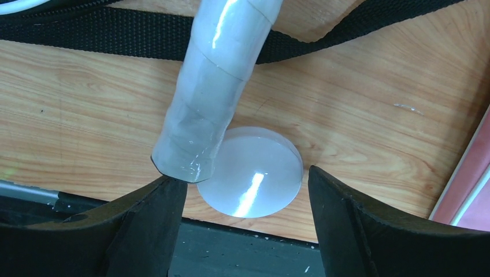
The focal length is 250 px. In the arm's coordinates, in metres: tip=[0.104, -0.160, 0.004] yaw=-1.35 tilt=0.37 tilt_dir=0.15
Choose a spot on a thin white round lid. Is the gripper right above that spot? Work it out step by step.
Thin white round lid: at (251, 188)
Where the gripper would land: (247, 170)
Offset right in the image ~ 0.002 m
Offset up in the image ~ -0.009 m
Image right, in the arm's axes = (cos(yaw), sin(yaw)) = (cos(-1.35), sin(-1.35)) = (0.219, -0.976)
Image up, in the arm's axes = (-sin(yaw), cos(yaw)) = (0.976, 0.219)
Move = offset right * image right + offset up * image up = 0.002 * (0.219, -0.976) + (-0.009) * (0.976, 0.219) = (-0.008, -0.004) m
Target = tip + move = (0.104, -0.160) + (-0.008, -0.004) = (0.096, -0.164) m
Length of the move = sqrt((-0.008)**2 + (-0.004)**2) = 0.009 m
Lined up (within 0.02 m)? 0.009 < 0.02, so yes
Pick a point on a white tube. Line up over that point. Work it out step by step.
White tube: at (233, 22)
Where the gripper would land: (247, 170)
Offset right in the image ~ -0.006 m
Offset up in the image ~ 0.082 m
Image right, in the arm's axes = (cos(yaw), sin(yaw)) = (cos(-1.35), sin(-1.35)) = (0.219, -0.976)
Image up, in the arm's axes = (-sin(yaw), cos(yaw)) = (0.976, 0.219)
Move = offset right * image right + offset up * image up = -0.006 * (0.219, -0.976) + 0.082 * (0.976, 0.219) = (0.079, 0.024) m
Target = tip + move = (0.104, -0.160) + (0.079, 0.024) = (0.183, -0.136) m
Length of the move = sqrt(0.079**2 + 0.024**2) = 0.083 m
Already lined up (within 0.02 m)? 0.083 >= 0.02, so no
